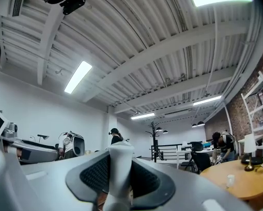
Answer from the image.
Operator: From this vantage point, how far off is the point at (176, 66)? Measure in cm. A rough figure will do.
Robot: That's 184cm.
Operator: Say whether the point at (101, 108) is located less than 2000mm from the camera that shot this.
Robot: no
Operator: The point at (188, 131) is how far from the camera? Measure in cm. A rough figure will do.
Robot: 421cm.
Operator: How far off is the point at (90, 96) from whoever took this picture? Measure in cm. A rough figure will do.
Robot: Roughly 238cm from the viewpoint.
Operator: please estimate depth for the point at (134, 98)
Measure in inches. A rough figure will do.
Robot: Somewhere near 128in.
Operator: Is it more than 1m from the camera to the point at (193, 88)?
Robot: yes
